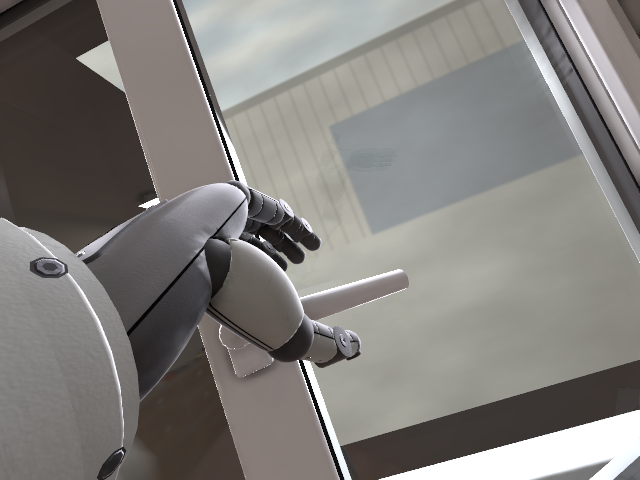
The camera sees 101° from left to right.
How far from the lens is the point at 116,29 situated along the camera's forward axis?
225mm

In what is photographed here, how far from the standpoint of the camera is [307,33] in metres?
2.28

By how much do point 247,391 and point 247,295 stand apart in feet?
0.51

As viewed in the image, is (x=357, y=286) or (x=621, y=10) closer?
(x=357, y=286)

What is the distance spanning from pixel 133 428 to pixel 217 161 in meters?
0.21

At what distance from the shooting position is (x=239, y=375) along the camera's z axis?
186mm

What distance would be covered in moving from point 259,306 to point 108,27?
299 millimetres

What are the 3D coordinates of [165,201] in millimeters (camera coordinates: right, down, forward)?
(-50, -12, 84)

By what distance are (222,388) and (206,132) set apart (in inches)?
8.08

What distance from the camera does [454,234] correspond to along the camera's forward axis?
2005 mm

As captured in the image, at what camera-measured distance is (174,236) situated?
2.61 inches

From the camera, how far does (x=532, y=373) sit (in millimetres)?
1871

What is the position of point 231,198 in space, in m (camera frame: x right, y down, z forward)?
(-0.033, -0.015, 0.096)

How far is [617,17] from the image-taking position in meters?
0.41

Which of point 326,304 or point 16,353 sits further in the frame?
point 326,304

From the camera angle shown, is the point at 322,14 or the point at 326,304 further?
the point at 322,14

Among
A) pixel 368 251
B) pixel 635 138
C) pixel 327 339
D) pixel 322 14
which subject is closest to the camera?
pixel 327 339

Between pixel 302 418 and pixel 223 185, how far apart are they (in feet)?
0.60

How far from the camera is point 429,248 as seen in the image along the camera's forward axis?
6.646 feet

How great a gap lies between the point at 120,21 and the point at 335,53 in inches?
97.22

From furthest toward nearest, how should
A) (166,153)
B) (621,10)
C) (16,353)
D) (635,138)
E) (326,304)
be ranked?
(621,10)
(635,138)
(166,153)
(326,304)
(16,353)

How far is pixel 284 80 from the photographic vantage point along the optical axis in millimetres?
2287

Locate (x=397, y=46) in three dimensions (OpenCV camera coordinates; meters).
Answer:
(0.641, -1.601, 2.156)
